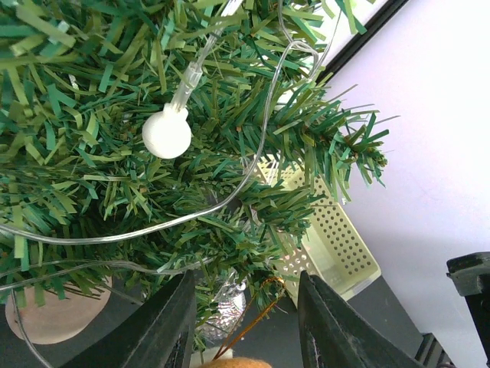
> 0.03 metres of clearance, enough for the white bulb at pixel x=167, y=134?
yes
> Quick one: depth of the white bulb at pixel x=167, y=134? Answer in metres. No need to be exact. Leave out the unit.
0.09
